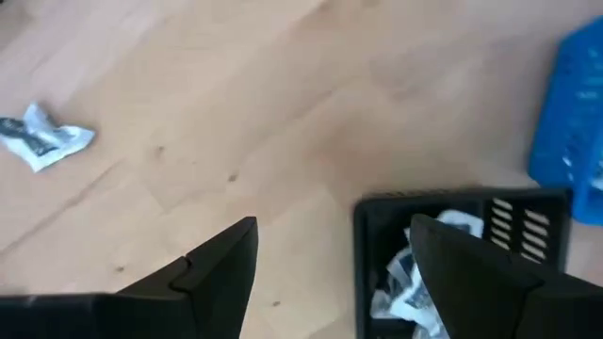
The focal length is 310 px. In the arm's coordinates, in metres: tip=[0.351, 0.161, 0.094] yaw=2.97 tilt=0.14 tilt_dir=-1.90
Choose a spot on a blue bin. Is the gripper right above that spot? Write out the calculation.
Blue bin: at (568, 139)
Going straight down, the gripper lands at: (316, 171)
Offset right in the image ≈ 0.133 m
Offset up in the image ≈ 0.025 m
Image right, in the arm's axes = (cos(yaw), sin(yaw)) = (cos(2.97), sin(2.97)) = (-0.985, 0.171)
Image up, in the arm's axes = (-sin(yaw), cos(yaw)) = (-0.171, -0.985)
Move = offset right × image right + offset up × image up = 0.133 × (-0.985, 0.171) + 0.025 × (-0.171, -0.985) = (-0.135, -0.002) m
Target = tip + move = (0.351, 0.161) + (-0.135, -0.002) = (0.216, 0.159) m
Length of the move = √((-0.135)² + (-0.002)²) = 0.135 m
Lined up (within 0.02 m)? 0.135 ≥ 0.02, so no
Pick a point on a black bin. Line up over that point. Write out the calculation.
Black bin: at (524, 215)
Going straight down, the gripper lands at: (316, 171)
Offset right in the image ≈ 0.119 m
Offset up in the image ≈ -0.020 m
Image right, in the arm's axes = (cos(yaw), sin(yaw)) = (cos(2.97), sin(2.97)) = (-0.985, 0.171)
Image up, in the arm's axes = (-sin(yaw), cos(yaw)) = (-0.171, -0.985)
Move = offset right × image right + offset up × image up = 0.119 × (-0.985, 0.171) + (-0.020) × (-0.171, -0.985) = (-0.114, 0.040) m
Target = tip + move = (0.351, 0.161) + (-0.114, 0.040) = (0.237, 0.201) m
Length of the move = √((-0.114)² + 0.040²) = 0.121 m
Lined up to begin with (within 0.02 m)? 0.121 ≥ 0.02, so no
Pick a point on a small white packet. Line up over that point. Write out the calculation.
Small white packet: at (42, 142)
Going straight down, the gripper lands at: (316, 171)
Offset right in the image ≈ -0.178 m
Offset up in the image ≈ 0.020 m
Image right, in the arm's axes = (cos(yaw), sin(yaw)) = (cos(2.97), sin(2.97)) = (-0.985, 0.171)
Image up, in the arm's axes = (-sin(yaw), cos(yaw)) = (-0.171, -0.985)
Move = offset right × image right + offset up × image up = -0.178 × (-0.985, 0.171) + 0.020 × (-0.171, -0.985) = (0.172, -0.050) m
Target = tip + move = (0.351, 0.161) + (0.172, -0.050) = (0.523, 0.111) m
Length of the move = √(0.172² + (-0.050)²) = 0.179 m
Lined up to begin with (within 0.02 m)? 0.179 ≥ 0.02, so no
